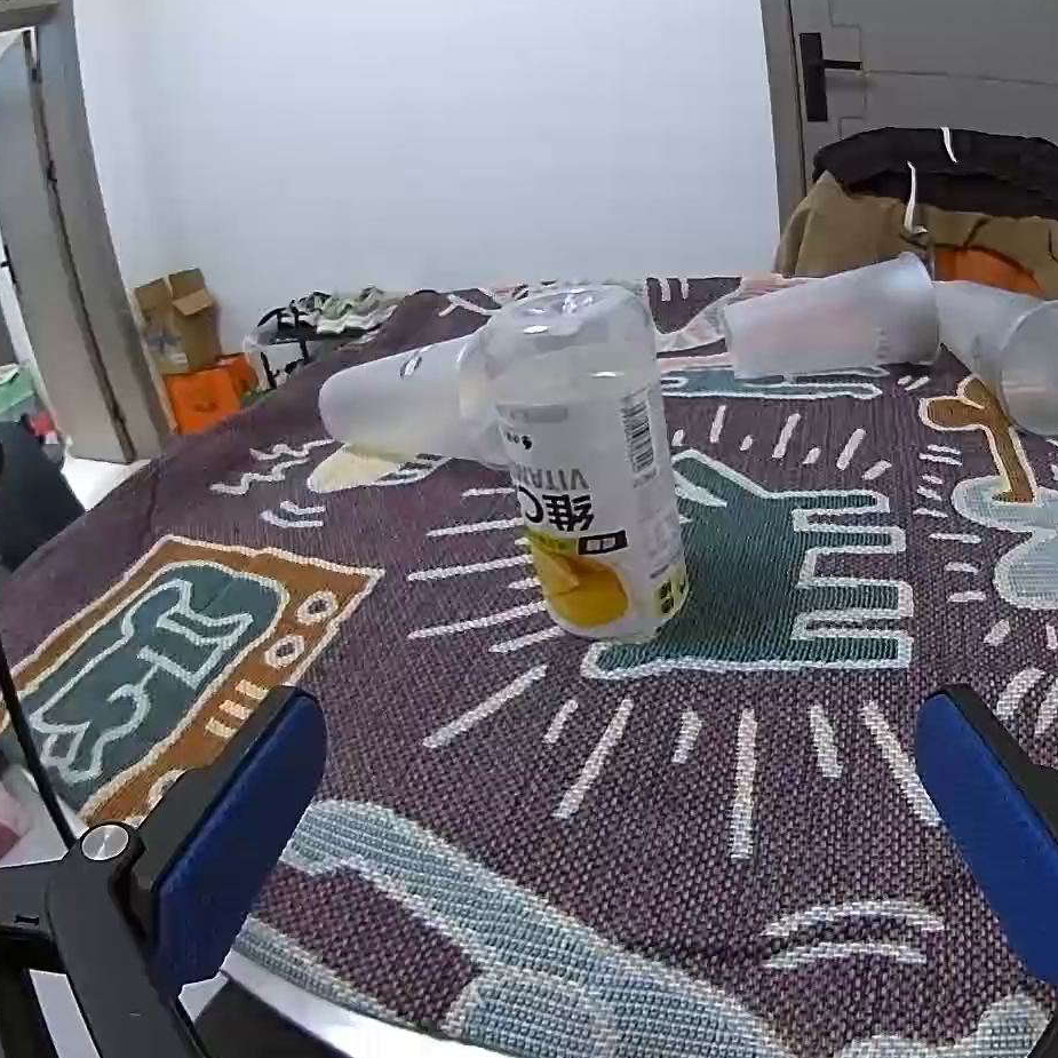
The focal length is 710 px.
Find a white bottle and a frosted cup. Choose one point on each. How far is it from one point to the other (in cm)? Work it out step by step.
White bottle: pixel (571, 360), depth ~ 23.2 cm
Frosted cup: pixel (1041, 356), depth ~ 36.5 cm
Gap across the image ~ 27.3 cm
Depth gap = 36.5 - 23.2 = 13.3 cm
Distance = sqrt(gap across the image**2 + depth gap**2) = sqrt(27.3**2 + 13.3**2) = 30.4 cm
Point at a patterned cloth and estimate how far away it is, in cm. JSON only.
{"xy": [678, 861], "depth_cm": 19.2}
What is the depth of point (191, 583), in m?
0.347
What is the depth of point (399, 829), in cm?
20.9
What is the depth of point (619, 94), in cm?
165.5
